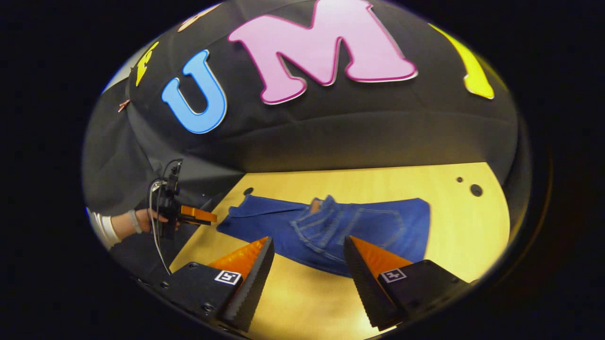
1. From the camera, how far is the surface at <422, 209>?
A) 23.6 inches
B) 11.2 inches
B
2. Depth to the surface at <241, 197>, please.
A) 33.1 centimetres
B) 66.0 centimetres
B
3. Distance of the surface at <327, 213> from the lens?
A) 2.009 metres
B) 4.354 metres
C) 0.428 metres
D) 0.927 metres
C
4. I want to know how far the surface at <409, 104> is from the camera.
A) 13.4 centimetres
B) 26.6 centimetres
B
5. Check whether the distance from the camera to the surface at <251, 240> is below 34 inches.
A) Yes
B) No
A
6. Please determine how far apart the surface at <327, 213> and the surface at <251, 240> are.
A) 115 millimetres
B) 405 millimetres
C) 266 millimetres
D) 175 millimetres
C
